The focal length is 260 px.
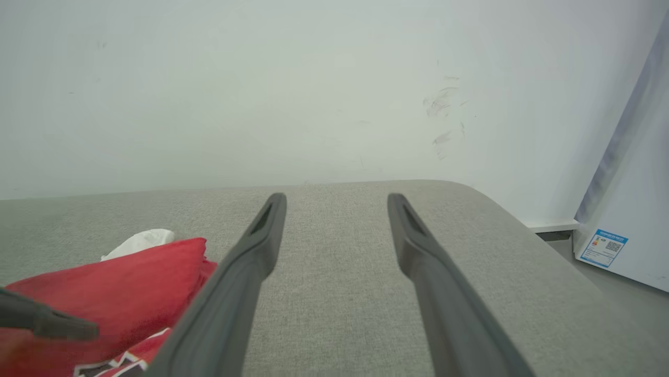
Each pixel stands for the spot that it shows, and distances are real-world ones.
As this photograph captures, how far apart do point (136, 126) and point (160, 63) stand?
157 mm

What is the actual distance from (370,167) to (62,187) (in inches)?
30.87

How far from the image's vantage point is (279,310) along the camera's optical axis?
230mm

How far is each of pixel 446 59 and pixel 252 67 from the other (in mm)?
427

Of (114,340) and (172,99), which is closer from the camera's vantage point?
(114,340)

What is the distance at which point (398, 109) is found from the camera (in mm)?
604

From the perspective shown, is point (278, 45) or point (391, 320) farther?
point (278, 45)

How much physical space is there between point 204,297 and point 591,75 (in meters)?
0.922

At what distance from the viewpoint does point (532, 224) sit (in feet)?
2.687

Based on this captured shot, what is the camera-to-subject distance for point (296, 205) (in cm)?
39.2

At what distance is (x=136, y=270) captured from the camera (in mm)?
201

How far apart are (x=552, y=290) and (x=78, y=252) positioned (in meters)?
0.539

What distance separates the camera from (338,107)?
1.929 feet

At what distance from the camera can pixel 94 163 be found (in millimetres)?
591

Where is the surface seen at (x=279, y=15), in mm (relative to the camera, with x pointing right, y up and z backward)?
(-108, 336, -496)

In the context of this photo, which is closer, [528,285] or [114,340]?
[114,340]

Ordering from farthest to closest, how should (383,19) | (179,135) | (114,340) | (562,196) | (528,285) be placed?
(562,196), (179,135), (383,19), (528,285), (114,340)

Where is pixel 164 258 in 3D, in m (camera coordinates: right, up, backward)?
(-0.143, -0.061, -0.212)

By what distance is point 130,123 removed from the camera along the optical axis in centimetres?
55.8

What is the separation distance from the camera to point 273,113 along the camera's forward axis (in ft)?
1.899

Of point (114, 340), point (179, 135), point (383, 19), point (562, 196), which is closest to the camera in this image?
point (114, 340)

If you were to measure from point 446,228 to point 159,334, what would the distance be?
1.081 feet

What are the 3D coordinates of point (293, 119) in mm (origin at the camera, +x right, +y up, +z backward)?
(-94, 156, -589)
